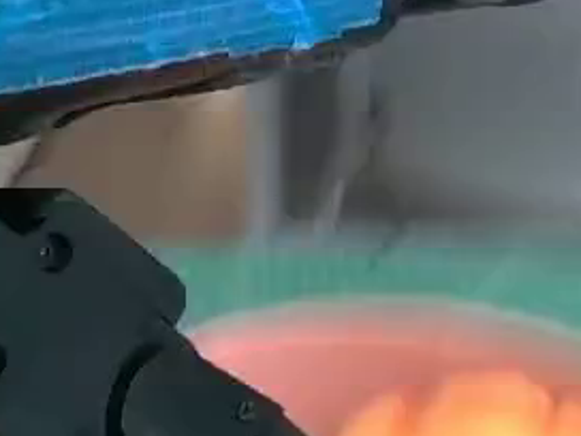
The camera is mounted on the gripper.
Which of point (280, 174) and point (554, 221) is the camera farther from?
point (280, 174)
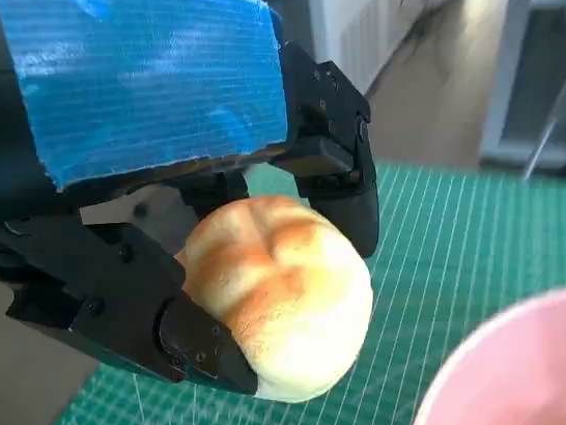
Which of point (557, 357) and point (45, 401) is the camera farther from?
point (45, 401)
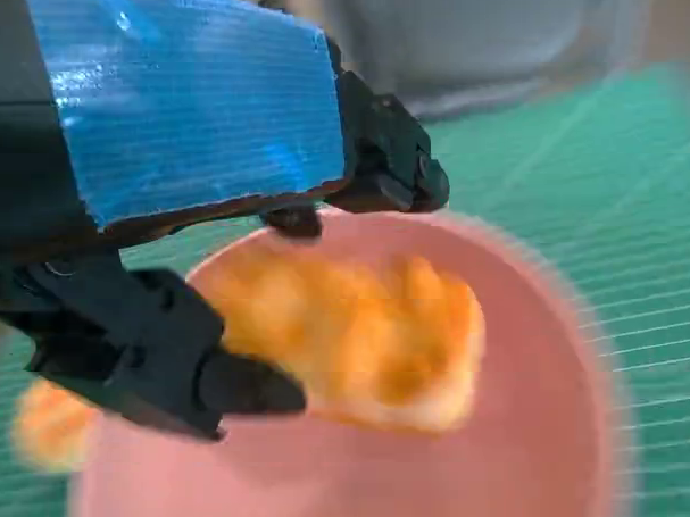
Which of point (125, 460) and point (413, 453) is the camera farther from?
point (413, 453)
